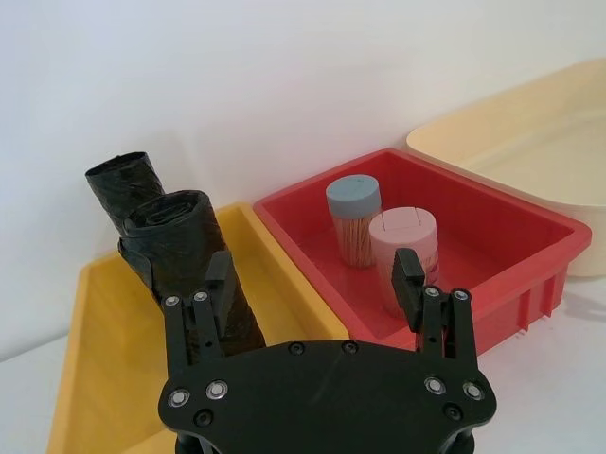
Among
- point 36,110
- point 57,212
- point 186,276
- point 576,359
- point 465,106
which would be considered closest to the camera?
point 186,276

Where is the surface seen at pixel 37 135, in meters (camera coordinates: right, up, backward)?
(-0.232, 0.081, -0.322)

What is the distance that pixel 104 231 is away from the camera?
38.8cm

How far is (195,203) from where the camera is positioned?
0.215 meters

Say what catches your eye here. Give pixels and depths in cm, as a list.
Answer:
- bag (184, 252): 20.5 cm
- red bin (559, 232): 28.3 cm
- yellow bin (95, 322): 33.0 cm

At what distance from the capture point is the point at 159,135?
361 millimetres

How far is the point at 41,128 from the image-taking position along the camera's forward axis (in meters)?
0.321

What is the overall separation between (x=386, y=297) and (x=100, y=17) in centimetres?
33.2

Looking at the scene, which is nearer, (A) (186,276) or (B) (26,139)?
(A) (186,276)

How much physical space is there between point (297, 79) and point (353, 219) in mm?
162

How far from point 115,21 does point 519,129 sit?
1.763 ft

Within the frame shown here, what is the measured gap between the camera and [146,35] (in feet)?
1.047

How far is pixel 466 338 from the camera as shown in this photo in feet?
0.448

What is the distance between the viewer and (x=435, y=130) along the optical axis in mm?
492

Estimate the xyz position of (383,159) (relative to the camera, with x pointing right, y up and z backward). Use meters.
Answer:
(0.100, 0.084, -0.457)

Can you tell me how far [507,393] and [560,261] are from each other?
3.94 inches

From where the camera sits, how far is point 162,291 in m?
0.217

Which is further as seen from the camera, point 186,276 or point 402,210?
point 402,210
